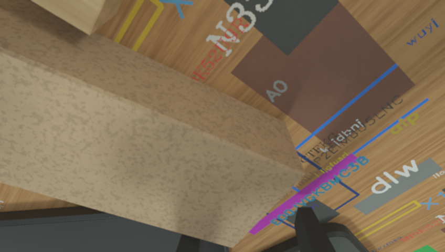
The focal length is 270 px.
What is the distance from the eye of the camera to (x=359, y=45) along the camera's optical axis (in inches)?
3.54

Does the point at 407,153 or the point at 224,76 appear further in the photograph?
the point at 407,153

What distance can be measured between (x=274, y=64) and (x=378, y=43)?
0.114ft

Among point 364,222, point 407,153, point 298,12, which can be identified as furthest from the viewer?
point 364,222

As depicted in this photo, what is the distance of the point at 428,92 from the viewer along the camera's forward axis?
0.332ft

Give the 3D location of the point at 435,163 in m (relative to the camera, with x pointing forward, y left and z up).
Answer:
(0.123, -0.097, -0.017)

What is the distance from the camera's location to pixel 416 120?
0.11 metres

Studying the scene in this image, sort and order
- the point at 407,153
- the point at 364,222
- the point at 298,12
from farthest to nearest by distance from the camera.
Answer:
the point at 364,222, the point at 407,153, the point at 298,12

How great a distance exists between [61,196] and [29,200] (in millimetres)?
61

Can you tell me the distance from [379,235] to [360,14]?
12.8 centimetres

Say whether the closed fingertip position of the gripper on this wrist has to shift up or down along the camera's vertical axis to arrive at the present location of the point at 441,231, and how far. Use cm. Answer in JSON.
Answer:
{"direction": "down", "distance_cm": 1.9}

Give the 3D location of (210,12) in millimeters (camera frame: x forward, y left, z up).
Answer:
(83, 4, 35)

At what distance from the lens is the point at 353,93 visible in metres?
0.10

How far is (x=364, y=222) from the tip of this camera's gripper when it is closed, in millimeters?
69

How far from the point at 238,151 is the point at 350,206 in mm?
93

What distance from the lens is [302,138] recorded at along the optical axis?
0.366ft

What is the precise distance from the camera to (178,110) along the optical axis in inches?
2.91

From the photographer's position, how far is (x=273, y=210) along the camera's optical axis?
13.7cm

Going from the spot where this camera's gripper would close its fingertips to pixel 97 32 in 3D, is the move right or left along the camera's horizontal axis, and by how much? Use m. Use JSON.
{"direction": "left", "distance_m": 0.052}

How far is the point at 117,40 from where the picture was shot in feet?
0.28

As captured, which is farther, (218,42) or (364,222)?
(364,222)

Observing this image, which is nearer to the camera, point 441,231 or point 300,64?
point 300,64

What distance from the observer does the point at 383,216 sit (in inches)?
5.64

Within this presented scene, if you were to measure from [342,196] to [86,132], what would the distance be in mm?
118

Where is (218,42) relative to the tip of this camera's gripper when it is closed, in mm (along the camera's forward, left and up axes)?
(-36, 14, 68)

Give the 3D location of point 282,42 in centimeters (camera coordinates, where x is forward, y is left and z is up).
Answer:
(8.9, -2.0, 2.7)

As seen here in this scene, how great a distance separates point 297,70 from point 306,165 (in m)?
0.05
